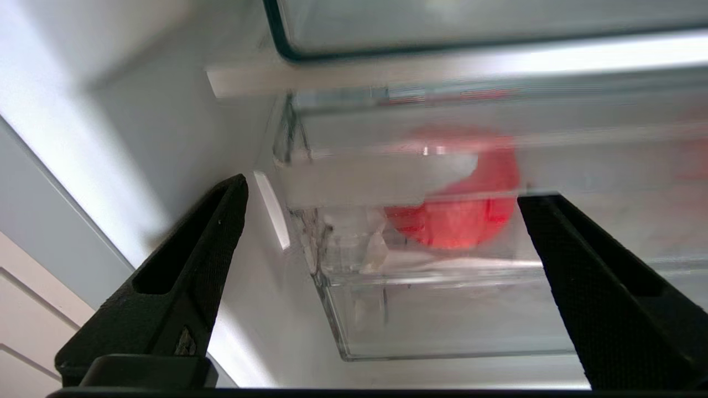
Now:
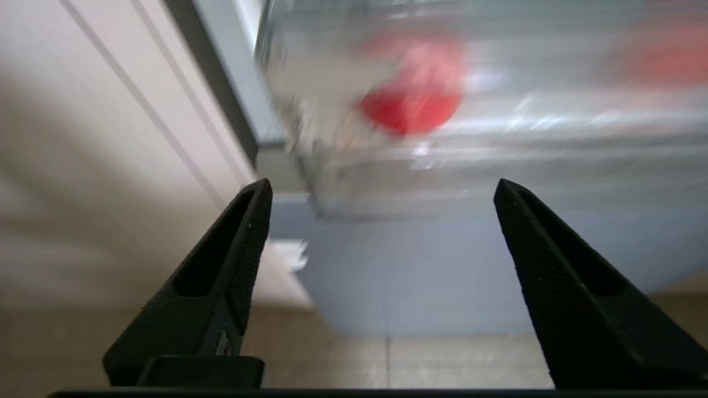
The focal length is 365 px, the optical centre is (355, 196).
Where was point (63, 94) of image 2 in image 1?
out of view
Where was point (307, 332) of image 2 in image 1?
out of view
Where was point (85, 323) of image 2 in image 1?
out of view
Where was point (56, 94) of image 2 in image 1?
out of view
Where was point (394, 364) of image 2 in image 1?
out of view
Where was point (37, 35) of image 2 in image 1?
out of view
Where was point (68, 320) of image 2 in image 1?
out of view
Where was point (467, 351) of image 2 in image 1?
out of view
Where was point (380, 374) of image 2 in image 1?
out of view
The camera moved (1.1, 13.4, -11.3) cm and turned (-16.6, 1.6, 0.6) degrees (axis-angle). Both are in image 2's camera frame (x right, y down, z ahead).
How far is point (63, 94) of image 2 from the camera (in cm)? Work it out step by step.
In image 1: out of view, so can't triangulate
Depth by eye ~ 33.6 cm
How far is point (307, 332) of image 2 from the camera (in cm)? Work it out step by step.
In image 1: out of view, so can't triangulate
Depth by eye ~ 100.0 cm
